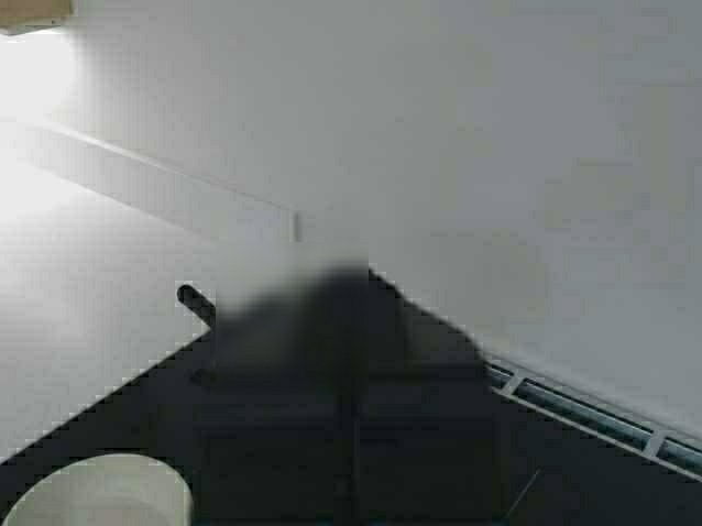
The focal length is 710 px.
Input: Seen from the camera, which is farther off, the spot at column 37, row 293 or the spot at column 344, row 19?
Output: The spot at column 37, row 293 is more distant.
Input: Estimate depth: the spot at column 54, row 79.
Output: Its depth is about 1.29 meters.
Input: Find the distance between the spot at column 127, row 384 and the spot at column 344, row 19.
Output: They're about 0.50 meters apart.
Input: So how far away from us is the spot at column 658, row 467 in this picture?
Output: I'd estimate 0.73 meters.
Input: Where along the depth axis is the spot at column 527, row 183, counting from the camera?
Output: 0.76 meters, roughly.
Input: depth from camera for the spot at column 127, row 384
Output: Its depth is about 0.84 meters.
